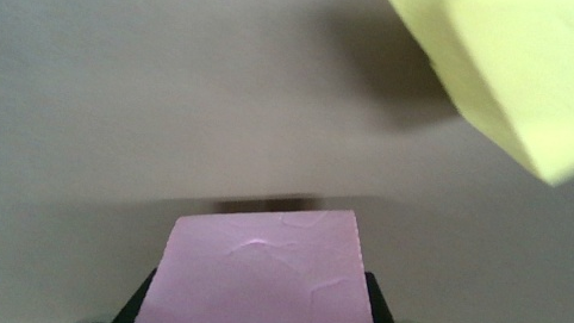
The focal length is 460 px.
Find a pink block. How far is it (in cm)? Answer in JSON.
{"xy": [255, 322], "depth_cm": 11.8}
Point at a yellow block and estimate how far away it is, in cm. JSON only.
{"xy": [535, 10], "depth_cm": 10.3}
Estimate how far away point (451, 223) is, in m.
0.191
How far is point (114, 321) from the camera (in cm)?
12.4
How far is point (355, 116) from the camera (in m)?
0.174
